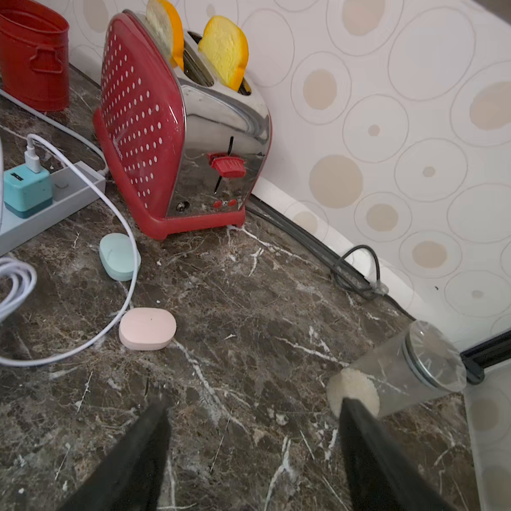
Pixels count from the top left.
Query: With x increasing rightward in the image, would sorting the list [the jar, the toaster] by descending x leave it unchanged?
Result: Yes.
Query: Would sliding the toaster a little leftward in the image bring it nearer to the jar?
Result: No.
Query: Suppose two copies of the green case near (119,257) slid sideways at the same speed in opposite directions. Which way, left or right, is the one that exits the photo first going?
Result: Left.
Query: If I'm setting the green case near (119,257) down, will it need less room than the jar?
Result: Yes.
